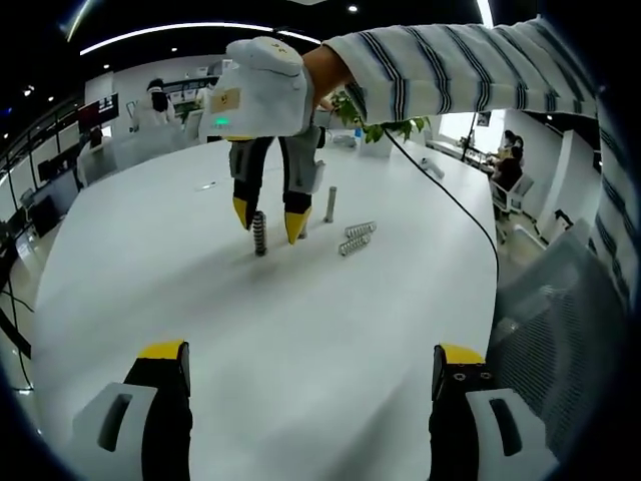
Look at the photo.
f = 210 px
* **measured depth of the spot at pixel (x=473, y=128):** 185 centimeters.
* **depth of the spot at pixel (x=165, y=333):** 16 centimeters.
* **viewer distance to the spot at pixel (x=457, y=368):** 7 centimeters.
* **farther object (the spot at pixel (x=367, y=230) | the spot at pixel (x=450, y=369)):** The spot at pixel (x=367, y=230).
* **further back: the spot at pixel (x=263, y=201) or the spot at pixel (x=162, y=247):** The spot at pixel (x=263, y=201).
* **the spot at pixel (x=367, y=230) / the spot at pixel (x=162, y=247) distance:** 31 centimeters.
